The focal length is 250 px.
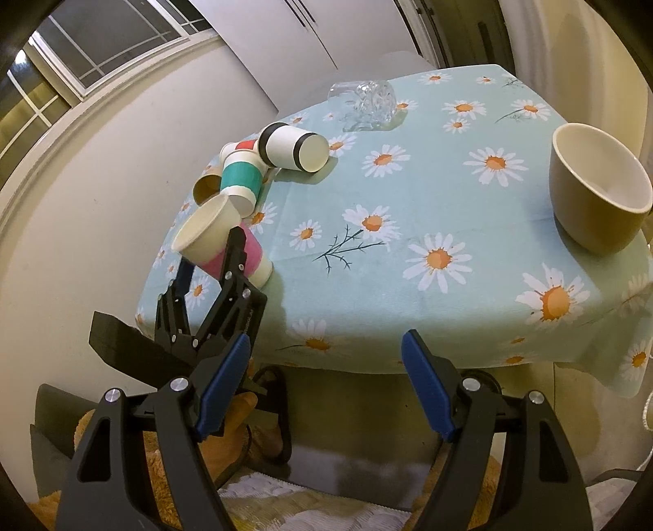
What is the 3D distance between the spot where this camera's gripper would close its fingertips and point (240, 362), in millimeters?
47

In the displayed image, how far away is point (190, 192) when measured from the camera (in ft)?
1.88

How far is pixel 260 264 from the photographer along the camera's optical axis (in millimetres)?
246

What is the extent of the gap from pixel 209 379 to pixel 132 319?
813mm

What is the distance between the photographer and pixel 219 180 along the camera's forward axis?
38.3 cm

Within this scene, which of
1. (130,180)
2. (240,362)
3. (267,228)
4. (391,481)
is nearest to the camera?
(240,362)

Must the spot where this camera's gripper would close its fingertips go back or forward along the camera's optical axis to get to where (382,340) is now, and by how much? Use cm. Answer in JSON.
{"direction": "forward", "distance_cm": 5.7}

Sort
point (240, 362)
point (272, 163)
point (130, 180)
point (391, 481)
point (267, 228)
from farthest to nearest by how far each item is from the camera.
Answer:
1. point (130, 180)
2. point (391, 481)
3. point (272, 163)
4. point (267, 228)
5. point (240, 362)

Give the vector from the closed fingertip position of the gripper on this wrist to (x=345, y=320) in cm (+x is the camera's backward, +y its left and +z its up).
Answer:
(-6.8, -1.6, -0.3)

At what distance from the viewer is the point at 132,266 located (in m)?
0.66

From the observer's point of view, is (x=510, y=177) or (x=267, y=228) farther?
(x=267, y=228)

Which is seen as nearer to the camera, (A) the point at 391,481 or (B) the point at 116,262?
(A) the point at 391,481

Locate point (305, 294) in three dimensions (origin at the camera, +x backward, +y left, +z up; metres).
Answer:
(-0.229, 0.017, -0.021)

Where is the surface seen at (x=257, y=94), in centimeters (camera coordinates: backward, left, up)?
(-130.7, 43.5, 116.0)

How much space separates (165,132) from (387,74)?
871 millimetres

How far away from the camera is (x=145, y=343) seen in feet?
0.39

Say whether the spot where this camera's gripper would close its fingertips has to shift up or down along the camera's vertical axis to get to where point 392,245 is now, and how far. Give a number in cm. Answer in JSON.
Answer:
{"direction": "up", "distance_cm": 5.8}

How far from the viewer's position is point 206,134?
0.97 m

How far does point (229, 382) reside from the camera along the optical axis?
87mm

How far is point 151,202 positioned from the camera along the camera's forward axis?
2.405 ft

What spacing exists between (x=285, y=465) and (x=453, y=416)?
2.196 feet

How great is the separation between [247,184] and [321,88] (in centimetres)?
58.1

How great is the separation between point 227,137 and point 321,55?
2.511ft

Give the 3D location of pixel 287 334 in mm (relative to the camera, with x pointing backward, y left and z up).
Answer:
(-225, 33, -58)

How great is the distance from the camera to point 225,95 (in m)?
1.07

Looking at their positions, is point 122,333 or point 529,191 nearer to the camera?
point 122,333

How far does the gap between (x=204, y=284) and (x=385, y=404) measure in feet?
1.50
